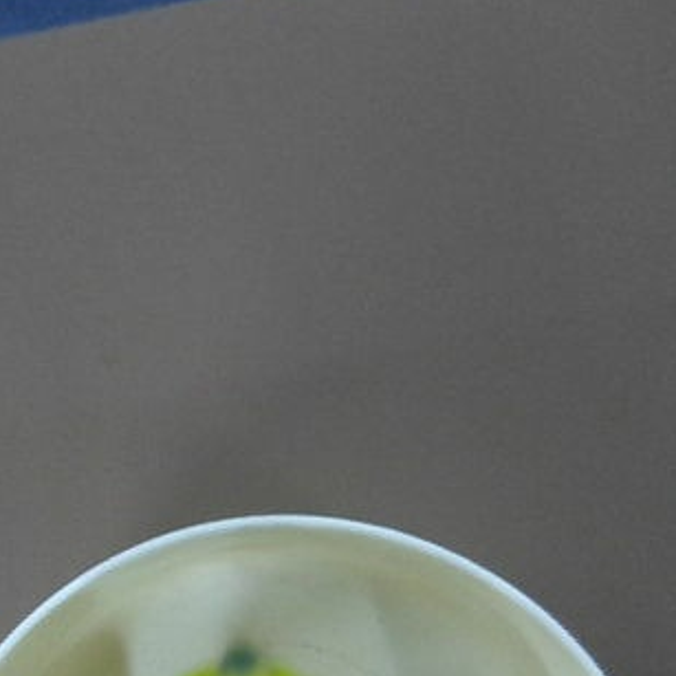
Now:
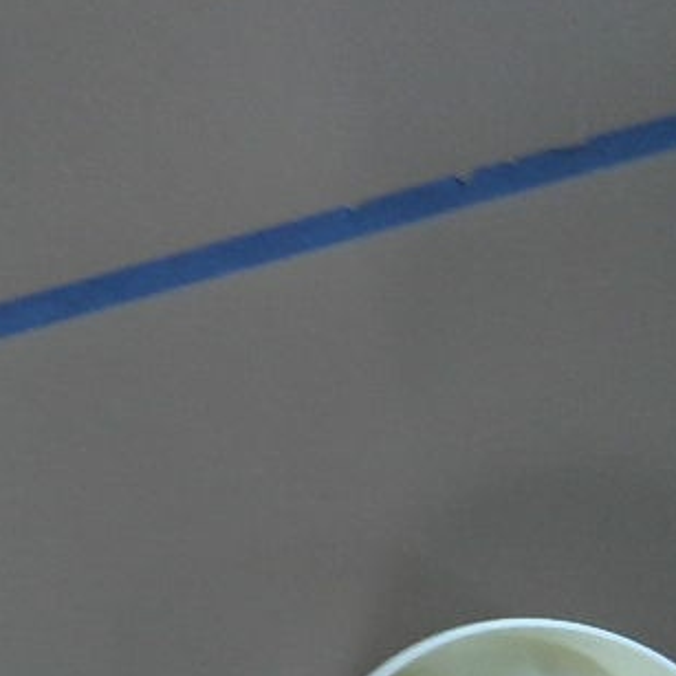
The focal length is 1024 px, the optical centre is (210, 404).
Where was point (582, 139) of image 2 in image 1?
out of view
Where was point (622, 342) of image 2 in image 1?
[539, 171]
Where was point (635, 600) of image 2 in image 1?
[522, 532]
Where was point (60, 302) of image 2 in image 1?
out of view
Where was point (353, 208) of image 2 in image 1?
out of view
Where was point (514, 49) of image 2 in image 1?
out of view
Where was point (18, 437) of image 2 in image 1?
out of view
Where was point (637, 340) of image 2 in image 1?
[561, 169]
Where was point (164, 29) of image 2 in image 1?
out of view
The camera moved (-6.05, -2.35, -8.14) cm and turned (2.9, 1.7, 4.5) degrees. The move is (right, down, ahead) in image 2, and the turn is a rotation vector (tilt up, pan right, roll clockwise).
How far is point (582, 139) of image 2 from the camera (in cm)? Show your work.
Match in image 1: out of view, so can't triangulate
Depth by eye ≈ 29.5 cm
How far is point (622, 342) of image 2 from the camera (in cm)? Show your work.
Match in image 1: (539, 171)
Lens distortion: small
Without the rotation = (539, 171) rotated by (-2.9, -1.7, -4.5) degrees = (486, 203)
Disparity in y = 203 − 342 = -139 px
Pixels from centre = 203 − 404 = -201 px
Depth = (focal length × move down − pixels from centre × move ahead) ÷ disparity = (1024 × (-2.35) − (-201) × (-8.14)) ÷ (-139) = (-2406.4 − 1636.14) ÷ (-139) = -4042.54 ÷ (-139) = 29.1 cm
